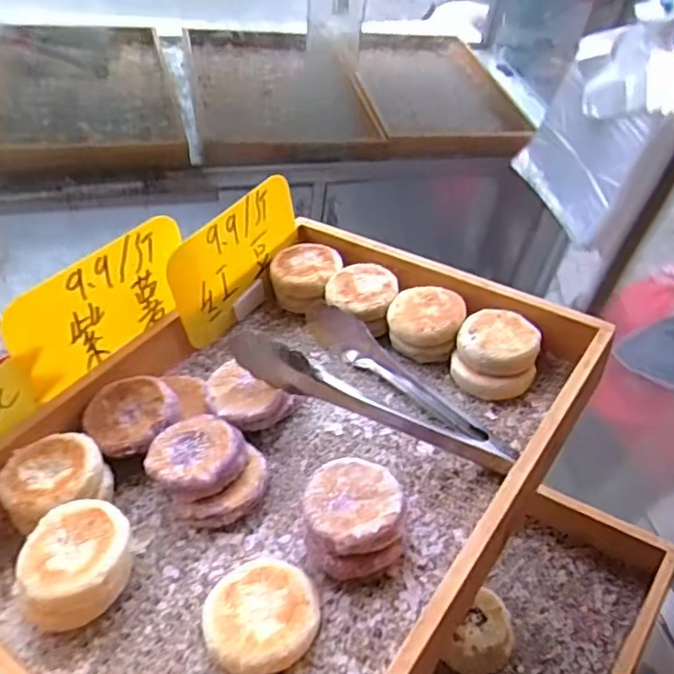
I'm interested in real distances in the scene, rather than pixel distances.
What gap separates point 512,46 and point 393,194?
55.0 cm

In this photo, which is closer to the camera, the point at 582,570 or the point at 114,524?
the point at 114,524

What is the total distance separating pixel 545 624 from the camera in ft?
1.669

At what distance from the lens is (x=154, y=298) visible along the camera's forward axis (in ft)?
1.569

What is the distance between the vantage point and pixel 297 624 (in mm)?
331

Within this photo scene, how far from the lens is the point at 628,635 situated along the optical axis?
0.482 m

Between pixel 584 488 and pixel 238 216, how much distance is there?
1.359 m

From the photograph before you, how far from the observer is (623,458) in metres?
1.431

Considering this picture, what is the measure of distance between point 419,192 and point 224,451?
1620mm

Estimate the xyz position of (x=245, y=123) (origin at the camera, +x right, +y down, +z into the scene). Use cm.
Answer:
(-21.3, -50.1, 149.5)

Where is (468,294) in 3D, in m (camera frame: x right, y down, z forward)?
(0.106, -0.034, 0.499)

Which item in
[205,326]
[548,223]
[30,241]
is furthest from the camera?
[548,223]

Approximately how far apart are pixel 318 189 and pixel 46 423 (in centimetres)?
106.9

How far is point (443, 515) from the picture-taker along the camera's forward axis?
39.0cm

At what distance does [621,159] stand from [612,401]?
0.565 m

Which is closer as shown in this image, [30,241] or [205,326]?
[205,326]

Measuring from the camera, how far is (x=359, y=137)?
4.713 ft

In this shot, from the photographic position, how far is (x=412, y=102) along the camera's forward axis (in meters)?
1.675

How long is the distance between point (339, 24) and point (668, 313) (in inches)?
38.11

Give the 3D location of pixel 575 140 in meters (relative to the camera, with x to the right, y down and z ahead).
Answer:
(0.450, -0.370, 1.175)

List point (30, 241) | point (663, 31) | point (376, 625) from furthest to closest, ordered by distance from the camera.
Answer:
point (30, 241) > point (663, 31) > point (376, 625)

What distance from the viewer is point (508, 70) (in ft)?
6.265

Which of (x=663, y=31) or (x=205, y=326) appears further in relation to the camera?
(x=663, y=31)
